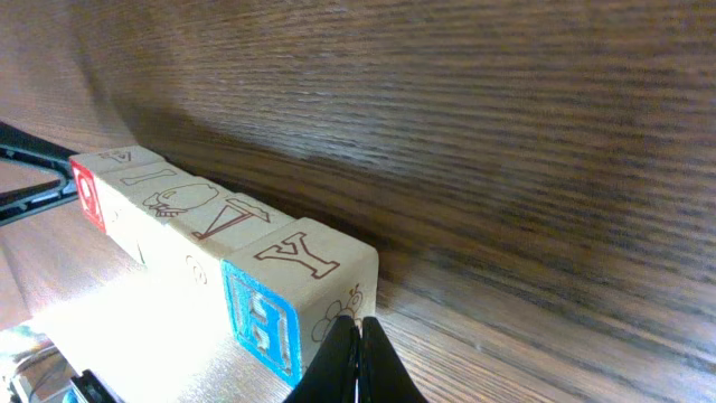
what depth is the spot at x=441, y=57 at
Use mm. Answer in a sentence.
From the lens, the spot at x=441, y=57 is about 80 mm away.
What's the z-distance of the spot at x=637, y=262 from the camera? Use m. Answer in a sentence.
Looking through the camera, the spot at x=637, y=262 is about 0.069 m away.
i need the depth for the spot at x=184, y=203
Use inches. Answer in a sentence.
From where the picture was taken, the spot at x=184, y=203 is about 5.0 in away.
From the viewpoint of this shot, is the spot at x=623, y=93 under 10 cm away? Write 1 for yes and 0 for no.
1
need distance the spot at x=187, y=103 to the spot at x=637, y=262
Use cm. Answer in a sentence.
The spot at x=187, y=103 and the spot at x=637, y=262 sit about 15.4 cm from each other.
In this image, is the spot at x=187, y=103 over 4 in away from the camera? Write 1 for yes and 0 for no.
1
